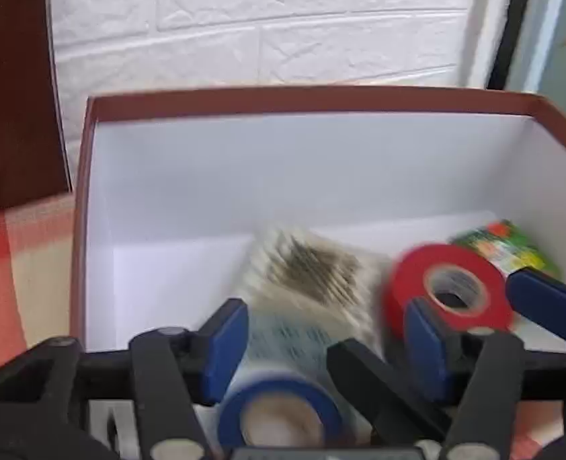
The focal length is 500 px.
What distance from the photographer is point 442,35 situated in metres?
0.534

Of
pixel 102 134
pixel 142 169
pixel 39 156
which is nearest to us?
pixel 102 134

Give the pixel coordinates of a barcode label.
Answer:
(310, 278)

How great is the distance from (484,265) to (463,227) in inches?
3.08

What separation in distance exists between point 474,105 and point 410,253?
105 millimetres

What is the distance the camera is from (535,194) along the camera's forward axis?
0.312 m

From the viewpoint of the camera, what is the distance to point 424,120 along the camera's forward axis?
28.9cm

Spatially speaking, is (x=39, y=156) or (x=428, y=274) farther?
(x=39, y=156)

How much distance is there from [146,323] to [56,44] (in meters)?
0.206

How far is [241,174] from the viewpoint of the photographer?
0.280 metres

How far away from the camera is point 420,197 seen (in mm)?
333

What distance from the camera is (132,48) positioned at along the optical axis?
1.156 feet

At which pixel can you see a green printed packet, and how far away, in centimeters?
[512,247], 31.1 centimeters

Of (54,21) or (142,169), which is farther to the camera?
(54,21)

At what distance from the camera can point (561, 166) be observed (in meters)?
0.286

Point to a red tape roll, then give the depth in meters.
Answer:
(445, 290), 0.263 meters

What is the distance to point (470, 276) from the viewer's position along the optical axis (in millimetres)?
265

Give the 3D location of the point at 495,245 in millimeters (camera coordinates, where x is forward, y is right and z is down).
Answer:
(310, 139, 11)

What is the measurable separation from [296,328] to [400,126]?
135 mm

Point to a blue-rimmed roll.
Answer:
(279, 413)

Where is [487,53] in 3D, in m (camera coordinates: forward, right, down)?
(0.571, 0.257, -0.222)
